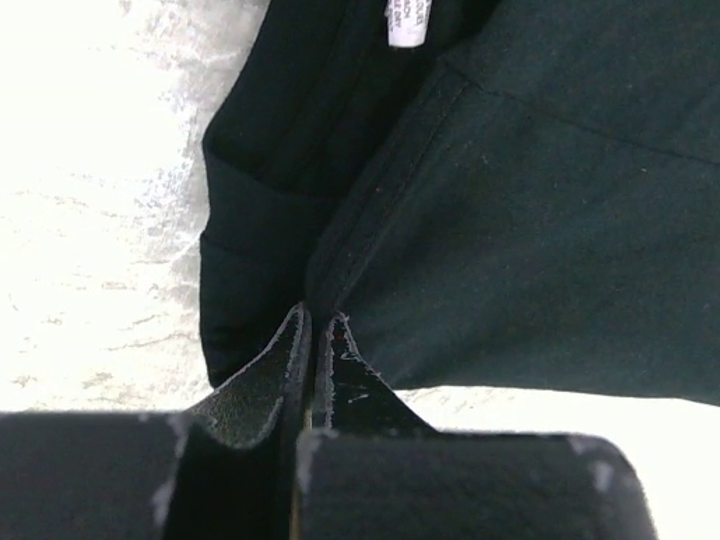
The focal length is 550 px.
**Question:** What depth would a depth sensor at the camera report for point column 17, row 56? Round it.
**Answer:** 5 inches

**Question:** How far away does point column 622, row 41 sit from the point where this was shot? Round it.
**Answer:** 6 inches

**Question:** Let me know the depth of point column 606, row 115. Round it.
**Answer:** 6 inches

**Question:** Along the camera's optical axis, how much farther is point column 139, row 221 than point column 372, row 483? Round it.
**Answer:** 5 inches

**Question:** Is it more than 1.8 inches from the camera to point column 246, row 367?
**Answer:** yes

